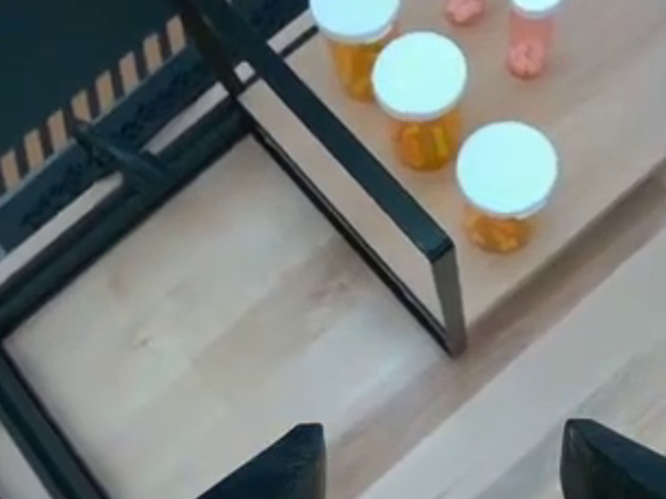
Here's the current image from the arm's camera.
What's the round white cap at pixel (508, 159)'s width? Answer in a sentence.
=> Measured across, the round white cap at pixel (508, 159) comes to 4.6 centimetres.
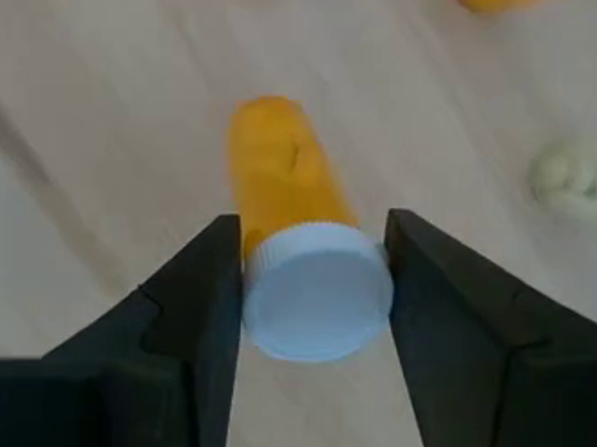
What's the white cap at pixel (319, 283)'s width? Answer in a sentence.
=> Measured across, the white cap at pixel (319, 283) comes to 2.4 centimetres.
